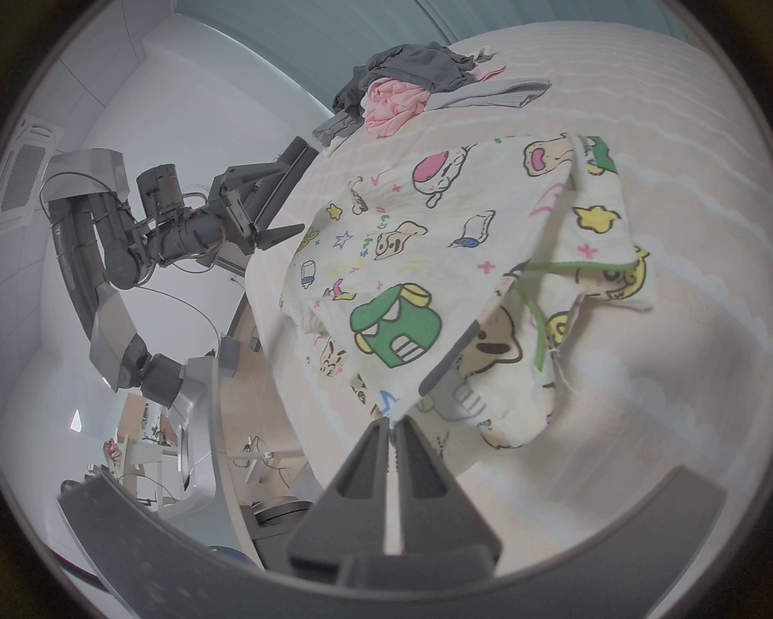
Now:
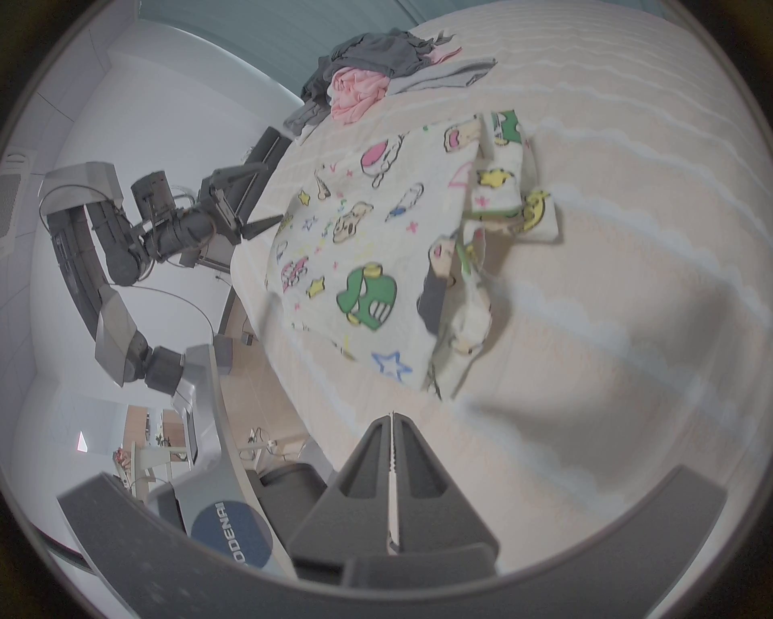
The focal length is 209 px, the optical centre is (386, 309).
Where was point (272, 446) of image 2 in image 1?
[268, 458]
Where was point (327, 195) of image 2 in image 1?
[364, 209]
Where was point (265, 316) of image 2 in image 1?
[275, 338]
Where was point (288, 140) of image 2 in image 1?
[314, 151]
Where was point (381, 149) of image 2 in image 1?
[440, 162]
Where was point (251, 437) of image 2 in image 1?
[248, 444]
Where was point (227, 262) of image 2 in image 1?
[243, 265]
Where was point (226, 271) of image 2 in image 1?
[241, 275]
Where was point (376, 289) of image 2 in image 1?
moved
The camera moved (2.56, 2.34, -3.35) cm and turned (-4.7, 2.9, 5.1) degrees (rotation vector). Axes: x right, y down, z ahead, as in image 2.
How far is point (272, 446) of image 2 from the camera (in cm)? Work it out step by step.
Same point in image 1: (268, 458)
Lens distortion: too large to triangulate
Depth by eye ≈ 101.2 cm
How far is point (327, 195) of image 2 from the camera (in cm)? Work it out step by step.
Same point in image 1: (364, 209)
Lens distortion: too large to triangulate
Depth by eye ≈ 22.6 cm
